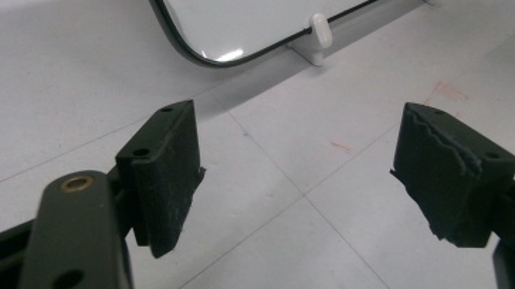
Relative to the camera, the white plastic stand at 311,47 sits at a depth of 21.4 cm.
